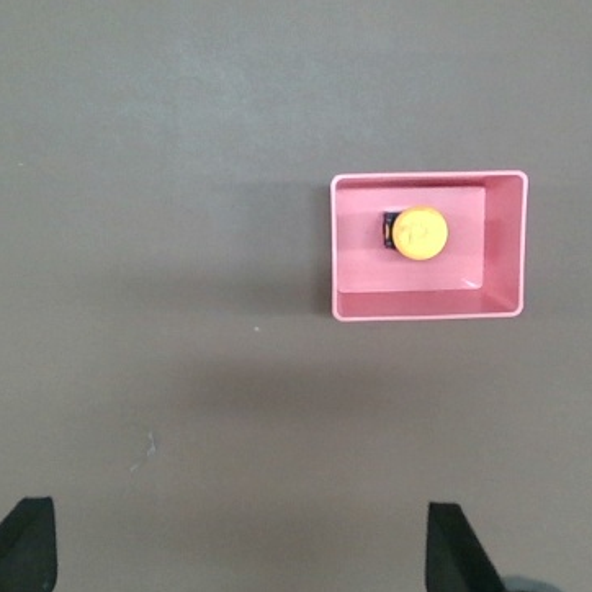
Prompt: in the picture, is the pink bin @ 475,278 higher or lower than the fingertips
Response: Higher.

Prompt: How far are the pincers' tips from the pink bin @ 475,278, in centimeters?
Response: Roughly 42.1 centimeters.

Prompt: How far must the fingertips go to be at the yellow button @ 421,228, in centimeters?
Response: Roughly 32.4 centimeters.

